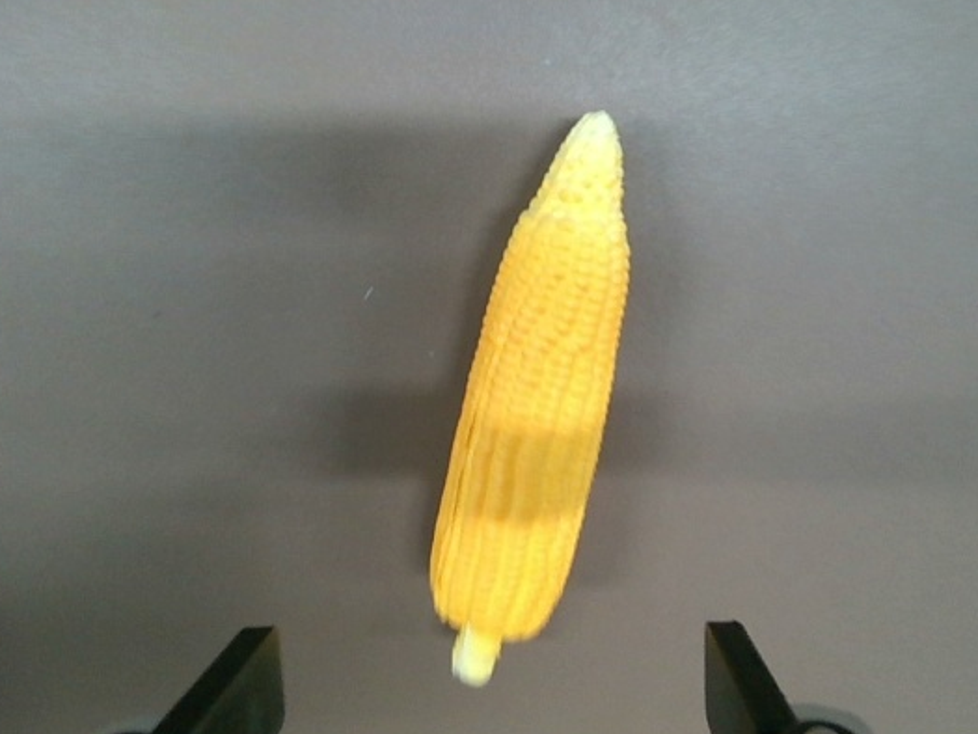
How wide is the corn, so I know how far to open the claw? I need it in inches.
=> 1.8
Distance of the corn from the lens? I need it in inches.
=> 8.7
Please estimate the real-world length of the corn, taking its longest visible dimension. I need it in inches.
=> 8.2
